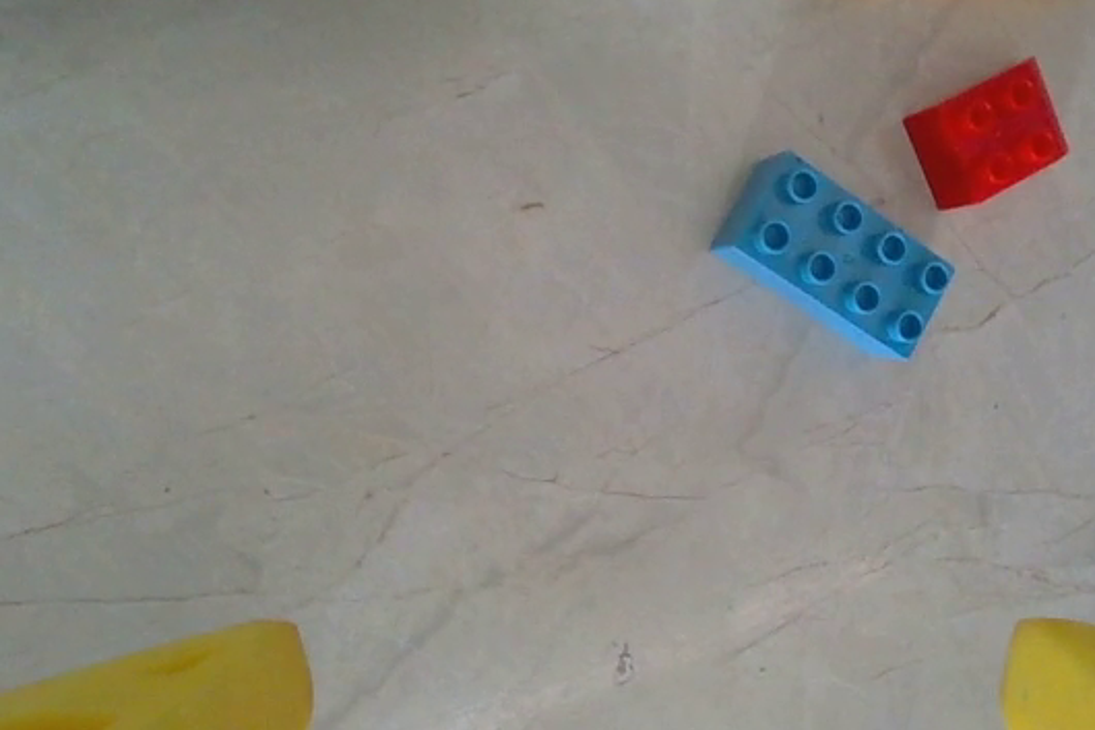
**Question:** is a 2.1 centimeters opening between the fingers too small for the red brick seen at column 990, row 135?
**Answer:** Yes

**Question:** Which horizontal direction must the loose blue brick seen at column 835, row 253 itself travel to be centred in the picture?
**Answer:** left

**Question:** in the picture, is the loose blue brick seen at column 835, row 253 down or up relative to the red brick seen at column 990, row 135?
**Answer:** down

